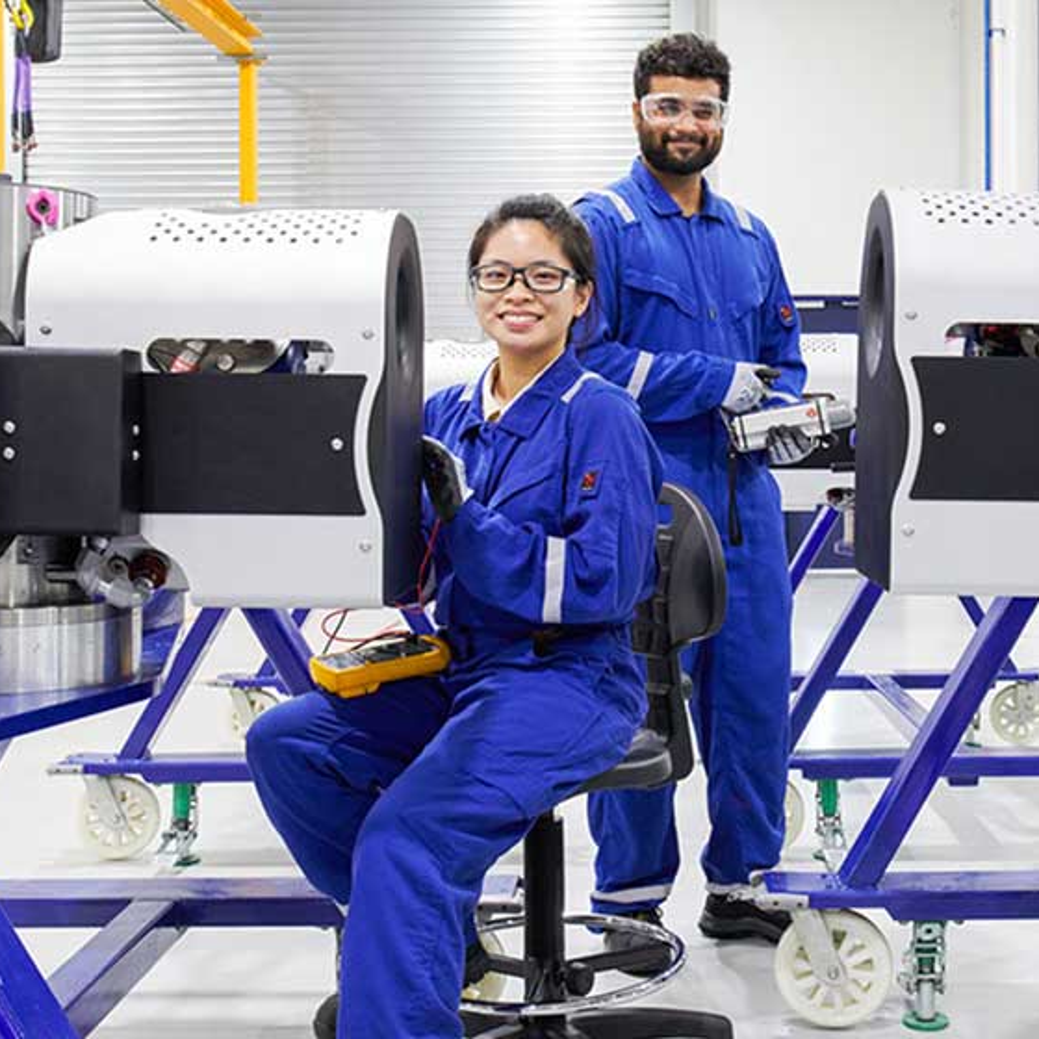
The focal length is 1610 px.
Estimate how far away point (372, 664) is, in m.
1.976
